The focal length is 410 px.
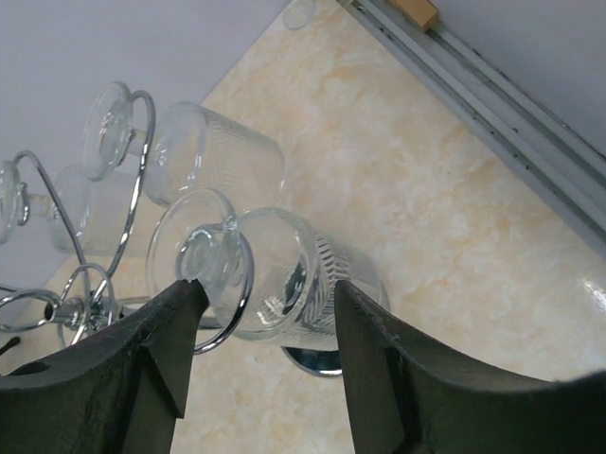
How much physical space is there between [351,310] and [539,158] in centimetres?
38.1

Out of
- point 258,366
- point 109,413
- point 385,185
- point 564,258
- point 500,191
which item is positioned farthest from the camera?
point 258,366

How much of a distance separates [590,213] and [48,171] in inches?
27.99

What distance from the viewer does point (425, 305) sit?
446 millimetres

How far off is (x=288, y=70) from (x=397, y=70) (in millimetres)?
164

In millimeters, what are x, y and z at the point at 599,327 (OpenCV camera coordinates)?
(258, 88, 372)

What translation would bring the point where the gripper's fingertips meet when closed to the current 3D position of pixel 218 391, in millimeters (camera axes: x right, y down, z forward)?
(-104, 207, 412)

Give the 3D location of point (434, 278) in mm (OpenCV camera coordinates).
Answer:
(139, 55, 447)

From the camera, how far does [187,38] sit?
571 millimetres

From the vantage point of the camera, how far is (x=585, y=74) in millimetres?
340

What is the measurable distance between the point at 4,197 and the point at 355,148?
1.245 feet

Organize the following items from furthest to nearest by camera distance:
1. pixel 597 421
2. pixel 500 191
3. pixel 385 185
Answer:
1. pixel 385 185
2. pixel 500 191
3. pixel 597 421

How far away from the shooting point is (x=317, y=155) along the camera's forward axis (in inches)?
21.37

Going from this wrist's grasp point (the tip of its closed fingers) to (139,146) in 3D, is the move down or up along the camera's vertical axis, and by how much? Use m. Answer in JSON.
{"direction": "up", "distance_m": 0.065}

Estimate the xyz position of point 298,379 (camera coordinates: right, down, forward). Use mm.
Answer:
(-6, 188, 503)

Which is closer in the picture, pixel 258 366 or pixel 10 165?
pixel 10 165

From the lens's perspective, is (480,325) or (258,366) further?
(258,366)

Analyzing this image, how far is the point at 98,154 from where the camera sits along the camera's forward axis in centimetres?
21.9

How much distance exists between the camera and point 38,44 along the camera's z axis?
0.473 metres

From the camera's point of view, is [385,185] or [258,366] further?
[258,366]

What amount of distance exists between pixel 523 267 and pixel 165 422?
0.393m

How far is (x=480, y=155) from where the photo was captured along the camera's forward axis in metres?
0.444

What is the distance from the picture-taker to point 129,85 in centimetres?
57.9

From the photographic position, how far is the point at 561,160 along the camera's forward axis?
41.6 centimetres

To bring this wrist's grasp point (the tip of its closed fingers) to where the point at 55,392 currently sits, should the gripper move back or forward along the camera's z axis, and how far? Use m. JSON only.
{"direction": "back", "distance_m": 0.098}

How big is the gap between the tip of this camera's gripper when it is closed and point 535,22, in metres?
0.335

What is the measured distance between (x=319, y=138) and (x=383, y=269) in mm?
193
